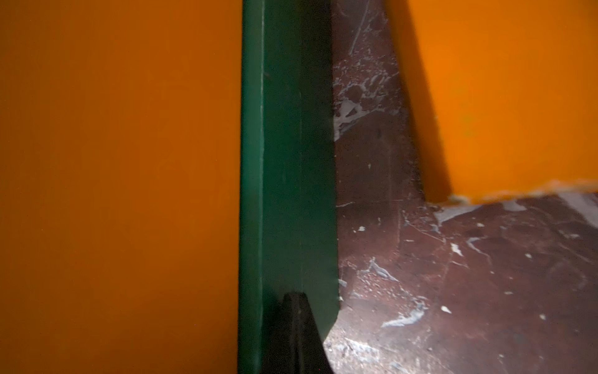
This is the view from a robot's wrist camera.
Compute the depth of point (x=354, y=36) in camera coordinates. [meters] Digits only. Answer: 0.201
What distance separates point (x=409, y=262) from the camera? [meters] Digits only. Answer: 0.162
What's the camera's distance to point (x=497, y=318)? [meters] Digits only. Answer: 0.137
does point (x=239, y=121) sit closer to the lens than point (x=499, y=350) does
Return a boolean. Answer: true
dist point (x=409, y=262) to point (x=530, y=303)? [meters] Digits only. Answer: 0.068
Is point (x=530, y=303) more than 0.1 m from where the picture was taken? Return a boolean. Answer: true
